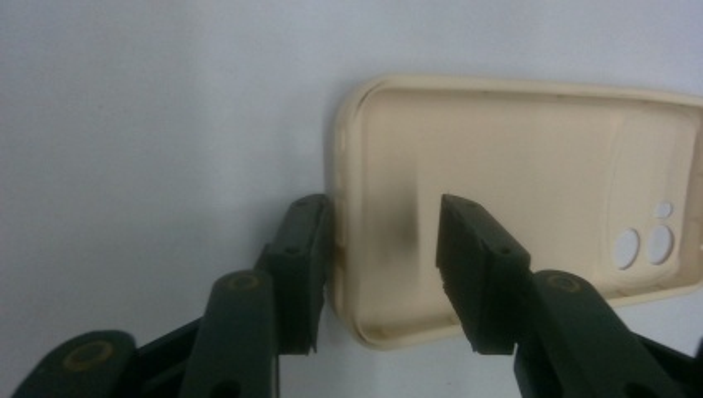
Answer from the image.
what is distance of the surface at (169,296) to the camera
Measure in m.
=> 0.099 m.
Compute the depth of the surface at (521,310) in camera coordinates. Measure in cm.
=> 6.8 cm.
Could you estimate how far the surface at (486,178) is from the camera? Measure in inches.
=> 4.9 in.
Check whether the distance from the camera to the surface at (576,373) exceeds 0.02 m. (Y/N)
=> Y.
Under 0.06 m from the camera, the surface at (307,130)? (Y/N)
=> N.
